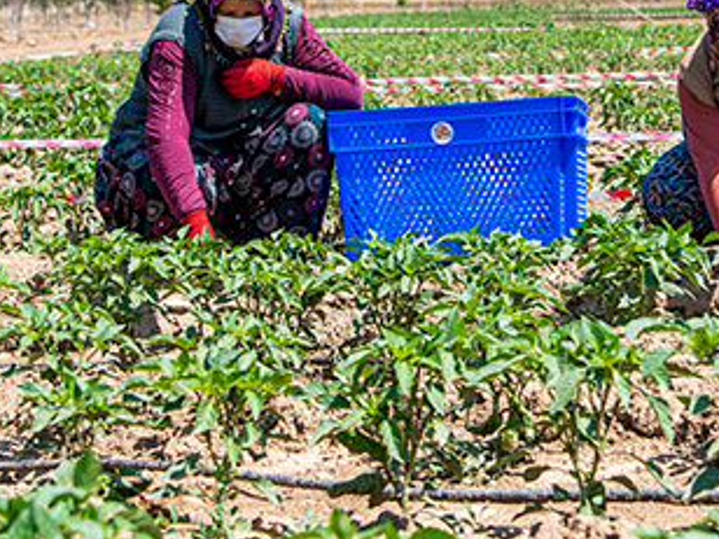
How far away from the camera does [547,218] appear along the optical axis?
4526 mm

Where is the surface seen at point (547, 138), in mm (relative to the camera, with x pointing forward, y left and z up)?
(4427, -719, 502)

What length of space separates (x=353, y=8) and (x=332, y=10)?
313 cm

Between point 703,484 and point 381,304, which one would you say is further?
point 381,304

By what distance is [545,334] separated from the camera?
8.69 feet

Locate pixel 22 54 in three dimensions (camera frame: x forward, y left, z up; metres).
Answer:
(26.61, 7.06, 4.64)

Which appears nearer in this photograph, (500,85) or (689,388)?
(689,388)

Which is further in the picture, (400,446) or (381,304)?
(381,304)

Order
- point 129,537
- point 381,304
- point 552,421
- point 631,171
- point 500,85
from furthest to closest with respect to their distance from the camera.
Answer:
point 500,85
point 631,171
point 381,304
point 552,421
point 129,537

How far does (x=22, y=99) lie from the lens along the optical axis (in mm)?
11287

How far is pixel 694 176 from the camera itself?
4501mm

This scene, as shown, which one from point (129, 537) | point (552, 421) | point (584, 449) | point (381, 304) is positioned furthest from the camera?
point (381, 304)

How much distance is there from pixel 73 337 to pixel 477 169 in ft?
5.32

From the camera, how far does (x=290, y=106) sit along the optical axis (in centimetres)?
511

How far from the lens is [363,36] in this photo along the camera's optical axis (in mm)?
25434

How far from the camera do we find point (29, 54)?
86.5 feet

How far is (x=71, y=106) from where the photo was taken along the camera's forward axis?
37.9 ft

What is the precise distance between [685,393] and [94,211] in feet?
12.8

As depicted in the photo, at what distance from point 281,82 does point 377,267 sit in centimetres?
169

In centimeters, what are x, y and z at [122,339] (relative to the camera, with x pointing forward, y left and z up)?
(371, 69, -20)

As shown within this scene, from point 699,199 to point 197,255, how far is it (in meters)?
1.90

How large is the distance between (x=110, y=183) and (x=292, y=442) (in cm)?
206

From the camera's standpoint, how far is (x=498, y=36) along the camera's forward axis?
75.9 ft
